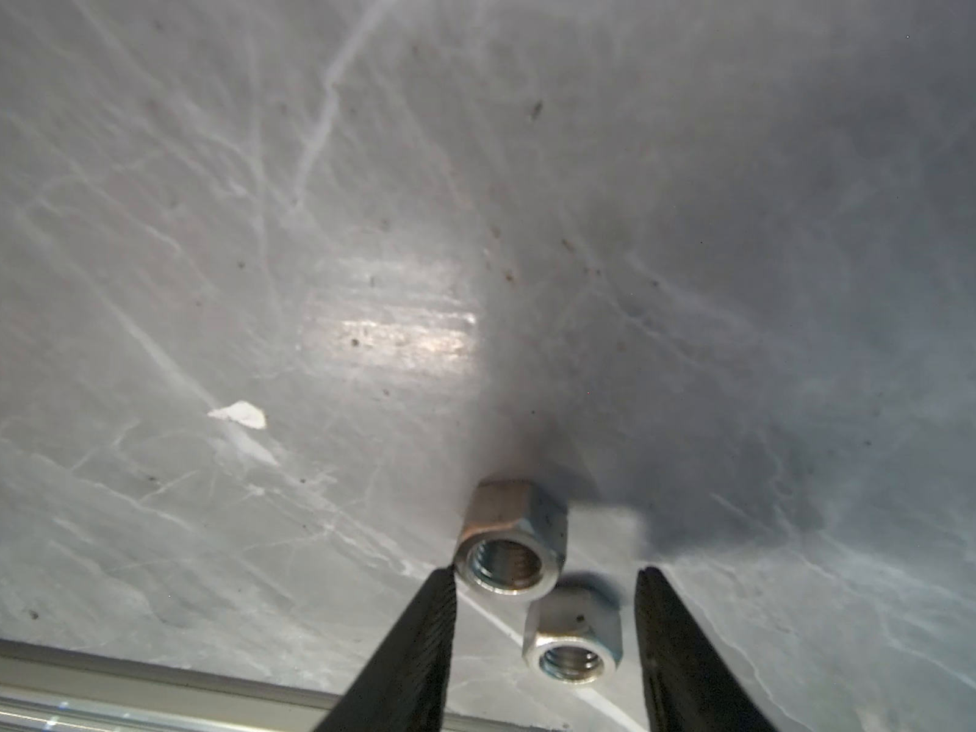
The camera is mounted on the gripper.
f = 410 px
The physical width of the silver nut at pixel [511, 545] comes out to 2cm.
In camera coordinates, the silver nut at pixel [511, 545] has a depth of 9cm.
